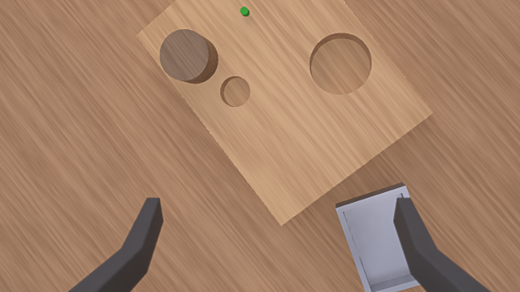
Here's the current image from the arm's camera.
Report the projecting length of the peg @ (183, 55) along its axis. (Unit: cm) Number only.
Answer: 2.9
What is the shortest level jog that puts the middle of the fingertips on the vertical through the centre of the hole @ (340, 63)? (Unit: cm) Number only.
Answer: 8.1
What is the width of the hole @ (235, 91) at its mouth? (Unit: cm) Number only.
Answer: 2.5
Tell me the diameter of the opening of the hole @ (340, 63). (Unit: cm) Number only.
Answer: 4.9
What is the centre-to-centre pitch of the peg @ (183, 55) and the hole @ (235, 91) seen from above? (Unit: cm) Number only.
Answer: 4.3
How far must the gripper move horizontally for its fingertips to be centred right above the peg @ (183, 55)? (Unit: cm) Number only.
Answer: 12.9
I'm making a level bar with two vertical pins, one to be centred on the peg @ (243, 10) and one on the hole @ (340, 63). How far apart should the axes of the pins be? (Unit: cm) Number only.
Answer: 8.7
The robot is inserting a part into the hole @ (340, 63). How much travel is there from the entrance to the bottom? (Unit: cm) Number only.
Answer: 2.5
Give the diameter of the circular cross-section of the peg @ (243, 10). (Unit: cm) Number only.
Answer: 0.6
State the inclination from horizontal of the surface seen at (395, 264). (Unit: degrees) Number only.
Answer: 0
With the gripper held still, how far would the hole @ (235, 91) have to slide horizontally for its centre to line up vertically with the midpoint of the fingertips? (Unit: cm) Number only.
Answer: 8.6
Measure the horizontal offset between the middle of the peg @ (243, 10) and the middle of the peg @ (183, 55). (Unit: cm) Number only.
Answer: 5.7
